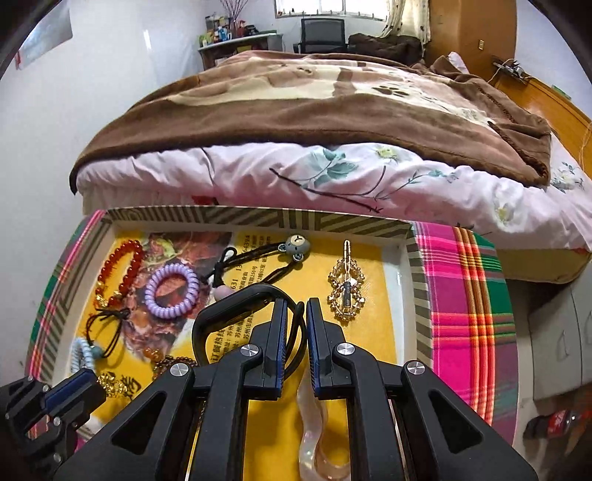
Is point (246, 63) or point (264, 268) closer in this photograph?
point (264, 268)

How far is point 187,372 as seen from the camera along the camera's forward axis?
0.063 m

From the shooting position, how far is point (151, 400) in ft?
0.159

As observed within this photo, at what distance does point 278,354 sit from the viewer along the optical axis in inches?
3.04

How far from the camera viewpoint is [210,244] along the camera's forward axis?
19.9cm

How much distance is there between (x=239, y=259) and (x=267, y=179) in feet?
0.715

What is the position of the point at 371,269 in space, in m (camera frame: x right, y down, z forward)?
(0.062, 0.017, 0.176)

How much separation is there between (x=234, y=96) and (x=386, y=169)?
527 millimetres

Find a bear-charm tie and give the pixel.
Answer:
[296, 245]

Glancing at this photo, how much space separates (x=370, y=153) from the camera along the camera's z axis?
35.6 cm

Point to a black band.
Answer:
[222, 315]

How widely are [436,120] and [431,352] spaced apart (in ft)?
2.147

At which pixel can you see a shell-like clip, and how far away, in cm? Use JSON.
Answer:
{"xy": [318, 436], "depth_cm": 8.5}

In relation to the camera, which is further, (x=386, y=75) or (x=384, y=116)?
(x=386, y=75)

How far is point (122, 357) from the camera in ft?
0.448

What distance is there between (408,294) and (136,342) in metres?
0.220

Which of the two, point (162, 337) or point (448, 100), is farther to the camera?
point (448, 100)

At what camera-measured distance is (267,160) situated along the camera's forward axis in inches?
14.35

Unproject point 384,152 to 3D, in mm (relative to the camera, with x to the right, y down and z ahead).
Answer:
(158, -167, 350)

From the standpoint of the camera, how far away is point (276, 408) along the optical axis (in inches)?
4.72

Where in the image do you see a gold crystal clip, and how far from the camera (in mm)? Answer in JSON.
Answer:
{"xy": [345, 291], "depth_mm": 157}
